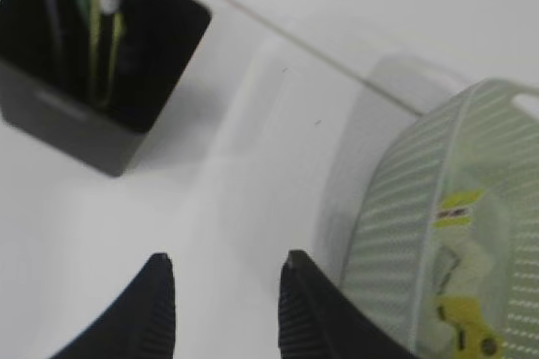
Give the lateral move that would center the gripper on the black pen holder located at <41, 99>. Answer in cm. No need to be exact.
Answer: 8 to the left
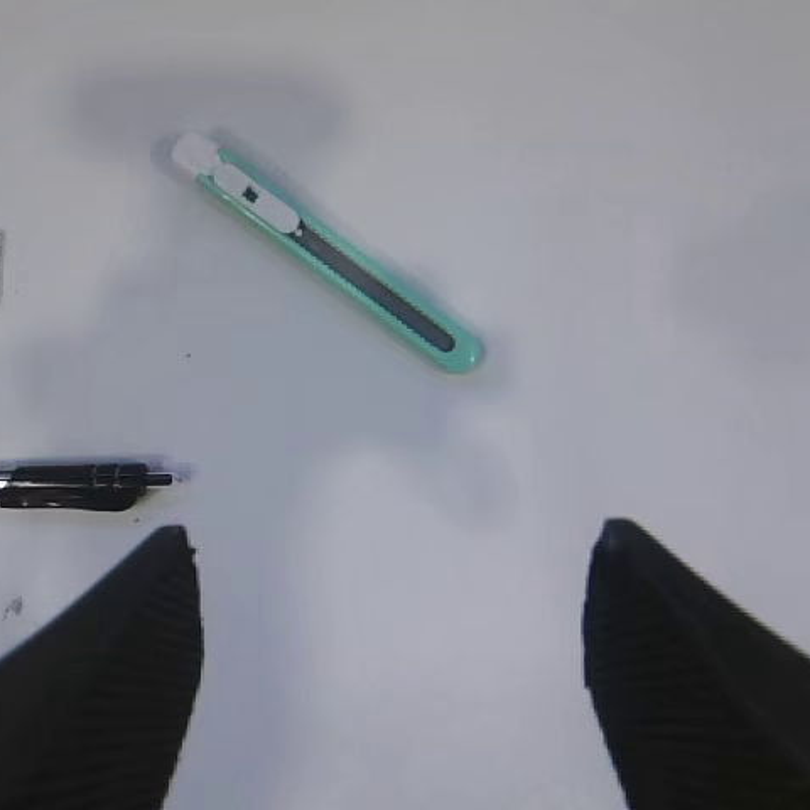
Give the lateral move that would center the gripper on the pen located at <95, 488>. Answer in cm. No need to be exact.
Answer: 10 to the left
